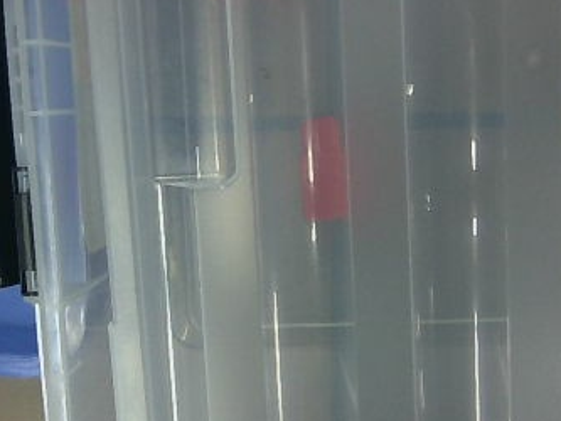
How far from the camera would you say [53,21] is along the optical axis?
311 millimetres

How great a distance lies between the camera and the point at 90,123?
0.348 meters

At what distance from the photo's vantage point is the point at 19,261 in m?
0.328

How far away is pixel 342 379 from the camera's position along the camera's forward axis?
49.1cm

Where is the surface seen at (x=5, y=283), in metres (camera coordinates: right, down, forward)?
(-0.119, 0.032, 0.335)

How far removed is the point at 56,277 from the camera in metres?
0.317

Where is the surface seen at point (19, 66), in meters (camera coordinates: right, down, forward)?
(-0.103, -0.057, 0.306)

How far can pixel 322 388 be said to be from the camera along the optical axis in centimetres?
49.2

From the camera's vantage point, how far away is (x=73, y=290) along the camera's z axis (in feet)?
1.082

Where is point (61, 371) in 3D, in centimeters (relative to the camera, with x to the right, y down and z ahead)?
(-9.1, 6.7, 32.2)

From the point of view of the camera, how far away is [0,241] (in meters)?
0.331

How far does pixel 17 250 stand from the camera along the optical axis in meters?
0.331
